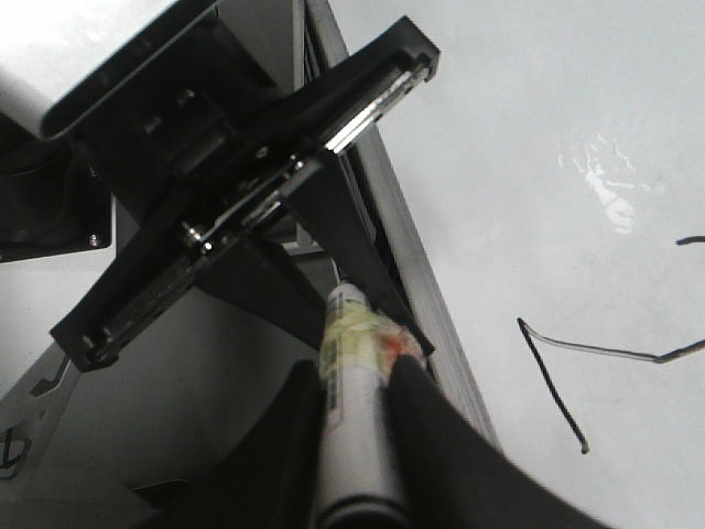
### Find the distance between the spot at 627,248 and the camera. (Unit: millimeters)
241 millimeters.

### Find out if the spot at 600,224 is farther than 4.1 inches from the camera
Yes.

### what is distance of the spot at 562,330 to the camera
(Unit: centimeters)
25.1 centimeters.

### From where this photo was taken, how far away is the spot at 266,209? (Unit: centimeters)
16.3 centimeters.

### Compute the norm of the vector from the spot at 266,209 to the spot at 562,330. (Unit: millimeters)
158 millimeters.

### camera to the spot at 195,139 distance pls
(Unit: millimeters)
151 millimeters.

